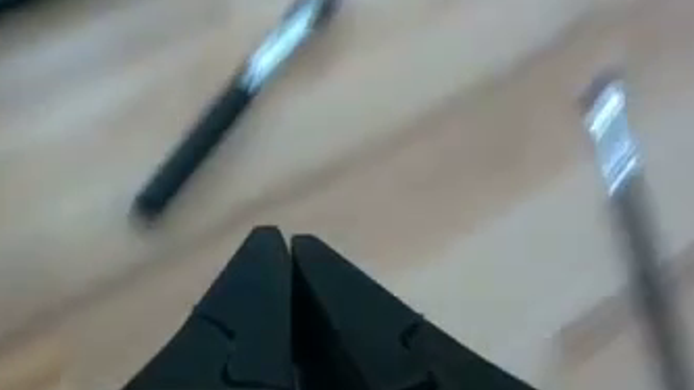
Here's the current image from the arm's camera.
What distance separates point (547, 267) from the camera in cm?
26.2 centimetres
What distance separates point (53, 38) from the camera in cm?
27.7 centimetres
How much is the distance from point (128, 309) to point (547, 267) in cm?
15.1 centimetres
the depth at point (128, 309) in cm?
22.9 centimetres
